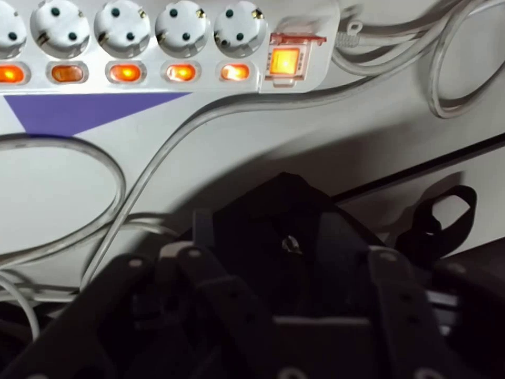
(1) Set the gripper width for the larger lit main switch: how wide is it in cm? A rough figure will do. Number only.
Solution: 2
